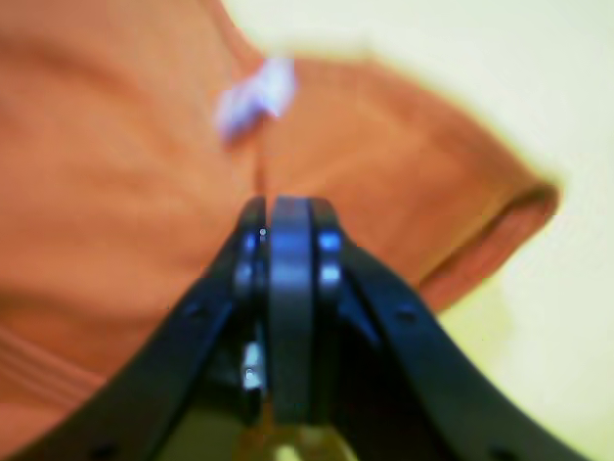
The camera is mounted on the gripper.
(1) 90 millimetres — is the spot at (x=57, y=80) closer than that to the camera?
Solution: no
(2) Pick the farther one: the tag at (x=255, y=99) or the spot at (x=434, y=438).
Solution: The tag at (x=255, y=99) is deeper.
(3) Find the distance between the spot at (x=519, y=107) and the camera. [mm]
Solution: 203 millimetres, roughly.
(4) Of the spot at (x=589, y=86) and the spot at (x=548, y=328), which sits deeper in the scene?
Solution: The spot at (x=589, y=86) is deeper.
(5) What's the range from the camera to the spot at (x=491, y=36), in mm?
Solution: It's roughly 215 millimetres from the lens.
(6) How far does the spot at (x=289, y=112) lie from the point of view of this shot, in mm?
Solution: Looks like 185 millimetres.
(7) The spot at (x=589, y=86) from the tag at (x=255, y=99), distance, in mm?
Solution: It comes to 130 millimetres.
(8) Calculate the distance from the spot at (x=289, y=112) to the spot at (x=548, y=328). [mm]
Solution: Straight line: 109 millimetres.
